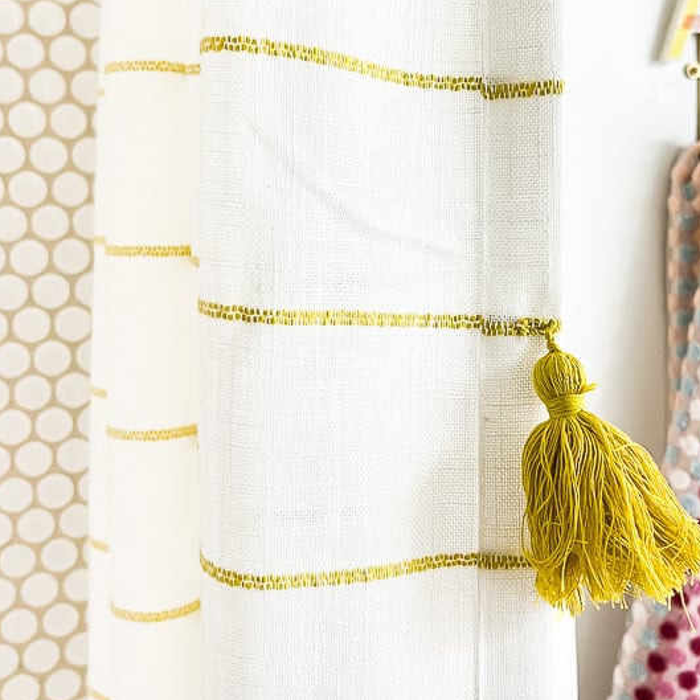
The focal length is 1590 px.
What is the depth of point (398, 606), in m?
0.62
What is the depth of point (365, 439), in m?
0.61
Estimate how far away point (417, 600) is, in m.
0.63
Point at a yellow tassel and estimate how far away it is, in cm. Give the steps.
Pixel: (600, 506)
Edge pixels: (536, 365), (658, 601)
Size in pixels = √((658 − 536)² + (601 − 365)²) = 266 px
Actual size ≈ 10.1 cm
Distance from the camera = focal length × actual size ÷ size in pixels = 1590 × 10.1 ÷ 266 = 60.4 cm
